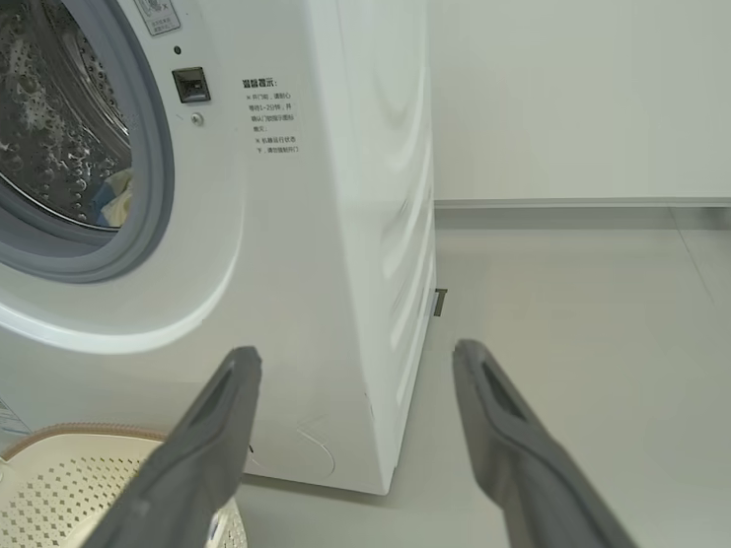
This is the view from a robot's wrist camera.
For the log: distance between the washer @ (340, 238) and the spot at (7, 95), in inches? 18.9 inches
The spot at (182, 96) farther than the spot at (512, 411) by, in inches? 9.4 inches
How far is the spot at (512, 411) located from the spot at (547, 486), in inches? 0.7 inches
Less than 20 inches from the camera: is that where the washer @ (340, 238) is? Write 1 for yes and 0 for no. 1
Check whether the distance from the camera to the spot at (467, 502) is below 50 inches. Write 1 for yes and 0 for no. 1
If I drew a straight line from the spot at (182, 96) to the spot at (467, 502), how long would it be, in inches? 19.5 inches
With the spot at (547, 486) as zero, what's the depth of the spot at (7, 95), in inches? 18.9 inches
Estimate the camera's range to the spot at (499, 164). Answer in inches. 36.7 inches
